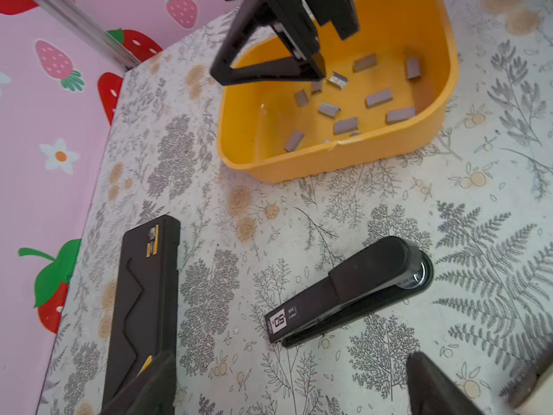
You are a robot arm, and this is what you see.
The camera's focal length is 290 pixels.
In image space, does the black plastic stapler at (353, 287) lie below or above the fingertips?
The black plastic stapler at (353, 287) appears above the fingertips in the image.

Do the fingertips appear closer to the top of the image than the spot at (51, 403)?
Yes.

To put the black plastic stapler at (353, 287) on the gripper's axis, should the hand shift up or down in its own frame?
To aim directly at the black plastic stapler at (353, 287), the end effector must shift, in its own frame, down.

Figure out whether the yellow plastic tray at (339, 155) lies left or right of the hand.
right

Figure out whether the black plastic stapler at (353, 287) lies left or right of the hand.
right

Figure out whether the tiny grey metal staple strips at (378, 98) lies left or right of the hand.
right

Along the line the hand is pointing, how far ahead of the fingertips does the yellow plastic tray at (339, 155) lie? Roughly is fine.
20 centimeters along the approach axis.

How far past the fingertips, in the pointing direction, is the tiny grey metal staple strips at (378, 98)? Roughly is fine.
The tiny grey metal staple strips at (378, 98) is 27 centimeters ahead.

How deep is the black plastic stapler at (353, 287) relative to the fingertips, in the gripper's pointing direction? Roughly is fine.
10 centimeters or so.

